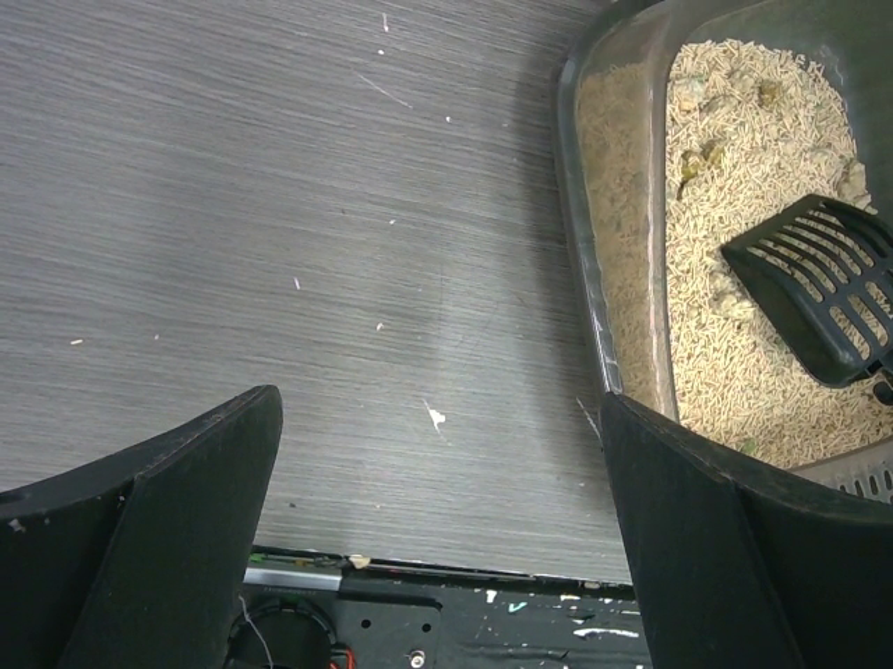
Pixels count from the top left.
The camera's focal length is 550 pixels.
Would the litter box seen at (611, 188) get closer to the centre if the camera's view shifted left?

no

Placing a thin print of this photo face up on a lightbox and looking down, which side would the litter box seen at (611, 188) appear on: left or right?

right

